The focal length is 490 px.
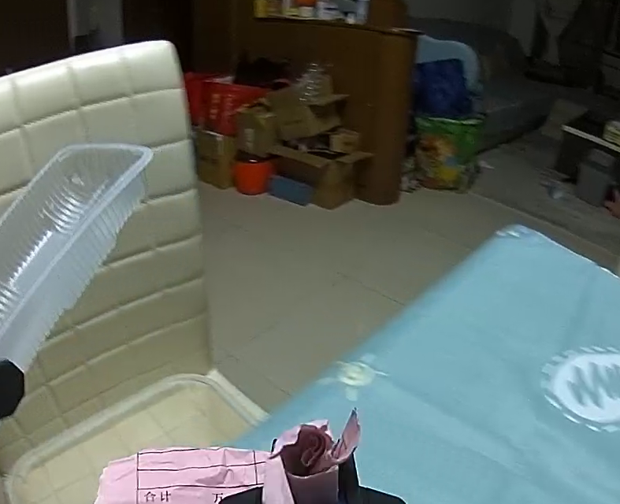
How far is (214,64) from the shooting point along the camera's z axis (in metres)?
2.583

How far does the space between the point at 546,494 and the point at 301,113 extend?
82.52 inches

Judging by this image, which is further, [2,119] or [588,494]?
[2,119]

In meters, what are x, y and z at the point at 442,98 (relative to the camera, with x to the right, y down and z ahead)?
(0.729, -0.882, 2.576)

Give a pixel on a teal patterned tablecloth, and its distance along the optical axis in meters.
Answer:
(588, 468), 0.269 meters

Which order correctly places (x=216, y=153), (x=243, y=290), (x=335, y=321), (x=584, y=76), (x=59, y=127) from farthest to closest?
1. (x=584, y=76)
2. (x=216, y=153)
3. (x=243, y=290)
4. (x=335, y=321)
5. (x=59, y=127)

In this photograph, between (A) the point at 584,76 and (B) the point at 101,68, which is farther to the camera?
(A) the point at 584,76

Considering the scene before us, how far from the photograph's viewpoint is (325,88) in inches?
87.77

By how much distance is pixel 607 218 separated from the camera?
2.593 m

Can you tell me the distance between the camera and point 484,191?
8.823 ft

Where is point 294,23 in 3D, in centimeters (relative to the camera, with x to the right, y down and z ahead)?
(-7.7, -116.8, 226.8)

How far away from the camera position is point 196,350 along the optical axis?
71.5 centimetres

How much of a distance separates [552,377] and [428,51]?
2.581 m

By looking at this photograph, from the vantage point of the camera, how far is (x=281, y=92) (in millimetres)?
2183

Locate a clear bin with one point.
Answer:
(123,436)

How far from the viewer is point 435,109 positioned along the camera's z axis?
259.0 centimetres

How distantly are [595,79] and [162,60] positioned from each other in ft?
19.516

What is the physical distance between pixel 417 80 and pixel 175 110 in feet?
7.613

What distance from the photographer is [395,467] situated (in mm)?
273
